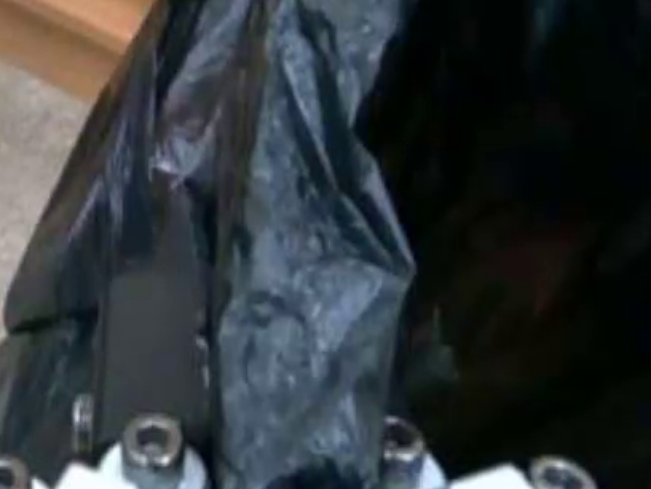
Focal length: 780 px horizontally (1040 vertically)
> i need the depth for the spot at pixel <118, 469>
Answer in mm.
93 mm
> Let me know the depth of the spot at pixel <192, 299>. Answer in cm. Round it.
11 cm
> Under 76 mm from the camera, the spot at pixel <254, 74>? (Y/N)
N
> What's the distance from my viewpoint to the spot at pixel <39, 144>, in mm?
652 mm
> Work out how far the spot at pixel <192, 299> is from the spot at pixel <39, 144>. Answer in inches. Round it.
23 in
